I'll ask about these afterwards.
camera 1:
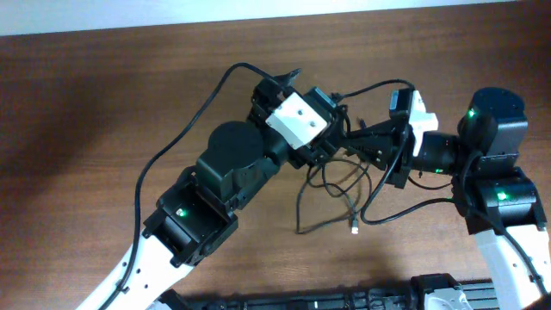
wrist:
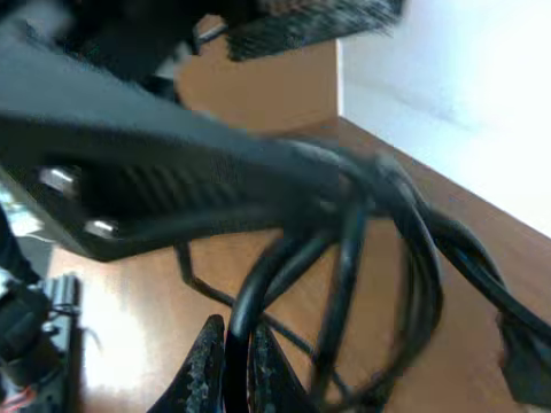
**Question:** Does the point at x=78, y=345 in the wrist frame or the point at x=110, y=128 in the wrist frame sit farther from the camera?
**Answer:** the point at x=78, y=345 in the wrist frame

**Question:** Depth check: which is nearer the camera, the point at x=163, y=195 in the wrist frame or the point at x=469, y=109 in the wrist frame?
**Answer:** the point at x=163, y=195 in the wrist frame

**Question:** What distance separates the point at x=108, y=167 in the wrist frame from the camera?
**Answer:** 8.1 cm

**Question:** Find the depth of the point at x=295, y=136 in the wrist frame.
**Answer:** 104.6 cm

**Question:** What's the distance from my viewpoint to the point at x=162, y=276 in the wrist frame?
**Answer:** 64.2 cm

